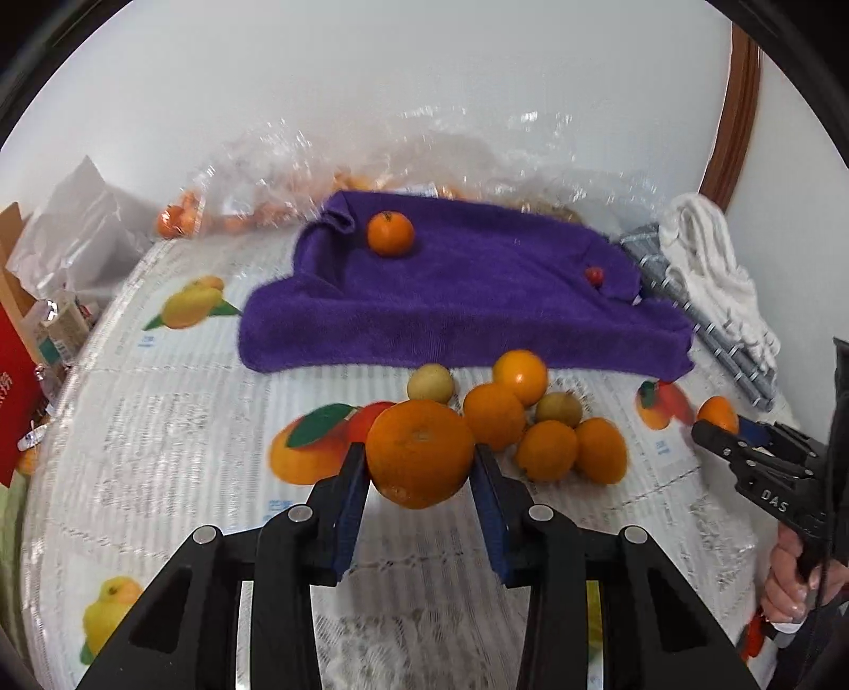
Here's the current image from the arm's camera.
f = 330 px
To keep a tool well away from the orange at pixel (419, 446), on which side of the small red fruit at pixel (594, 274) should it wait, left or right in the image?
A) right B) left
A
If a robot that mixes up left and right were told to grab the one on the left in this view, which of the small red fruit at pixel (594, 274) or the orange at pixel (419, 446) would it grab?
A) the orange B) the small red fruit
B
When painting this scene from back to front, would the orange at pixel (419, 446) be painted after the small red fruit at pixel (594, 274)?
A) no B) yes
B
